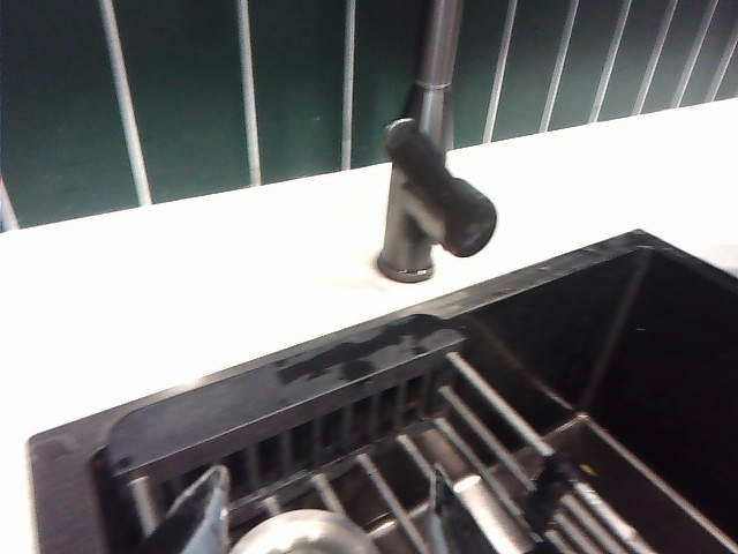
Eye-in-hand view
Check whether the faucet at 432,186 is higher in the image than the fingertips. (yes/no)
Yes.
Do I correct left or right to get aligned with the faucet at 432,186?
Right, no doubt.
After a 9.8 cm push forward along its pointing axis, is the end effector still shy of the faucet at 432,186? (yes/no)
Yes
